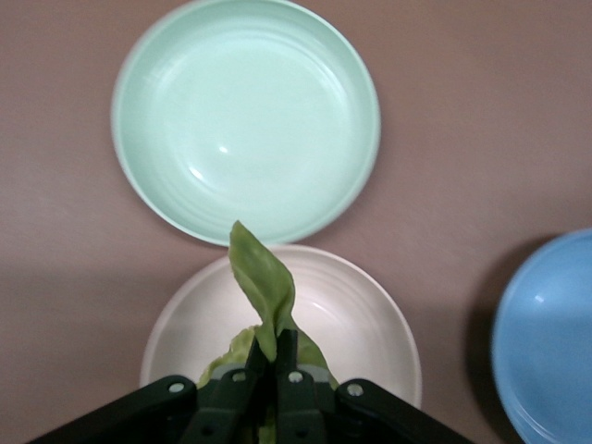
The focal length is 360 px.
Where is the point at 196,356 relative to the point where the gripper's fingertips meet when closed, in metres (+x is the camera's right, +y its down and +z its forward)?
(-0.067, 0.036, 0.104)

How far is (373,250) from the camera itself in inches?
11.46

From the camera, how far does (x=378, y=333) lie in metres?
0.272

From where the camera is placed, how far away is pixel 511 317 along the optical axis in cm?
28.2

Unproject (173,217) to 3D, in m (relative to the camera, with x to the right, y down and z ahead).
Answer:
(-0.091, -0.006, 0.260)

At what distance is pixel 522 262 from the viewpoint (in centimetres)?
29.9

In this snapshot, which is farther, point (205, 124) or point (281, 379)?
point (205, 124)

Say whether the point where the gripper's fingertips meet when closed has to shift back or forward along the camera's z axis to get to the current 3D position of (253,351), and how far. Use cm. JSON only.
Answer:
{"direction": "back", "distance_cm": 2.5}

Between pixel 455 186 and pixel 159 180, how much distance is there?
240 mm

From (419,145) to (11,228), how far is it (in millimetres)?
332

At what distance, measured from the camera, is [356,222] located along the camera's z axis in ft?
0.959

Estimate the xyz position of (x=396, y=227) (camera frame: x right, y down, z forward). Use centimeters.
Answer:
(8.0, 0.1, 29.4)

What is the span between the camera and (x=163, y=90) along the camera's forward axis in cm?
28.2

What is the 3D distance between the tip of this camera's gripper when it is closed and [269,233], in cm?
12.1

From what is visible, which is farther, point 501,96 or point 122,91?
point 501,96

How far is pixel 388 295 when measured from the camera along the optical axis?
26.1 centimetres

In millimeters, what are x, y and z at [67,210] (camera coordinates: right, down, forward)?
(-181, -12, 278)

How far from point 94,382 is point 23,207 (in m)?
0.145

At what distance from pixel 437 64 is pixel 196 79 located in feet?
0.677

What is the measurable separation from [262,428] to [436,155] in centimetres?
25.9

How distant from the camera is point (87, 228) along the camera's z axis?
0.911ft

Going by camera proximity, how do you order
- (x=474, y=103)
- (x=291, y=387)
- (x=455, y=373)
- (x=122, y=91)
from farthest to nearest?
(x=474, y=103) → (x=455, y=373) → (x=122, y=91) → (x=291, y=387)

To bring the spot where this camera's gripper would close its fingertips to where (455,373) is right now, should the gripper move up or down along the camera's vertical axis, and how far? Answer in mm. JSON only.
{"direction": "down", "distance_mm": 56}

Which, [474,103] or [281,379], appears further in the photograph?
[474,103]

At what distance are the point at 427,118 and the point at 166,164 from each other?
0.219m

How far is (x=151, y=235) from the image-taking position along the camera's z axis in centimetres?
28.1

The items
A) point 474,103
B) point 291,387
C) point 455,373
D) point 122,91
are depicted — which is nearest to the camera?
point 291,387
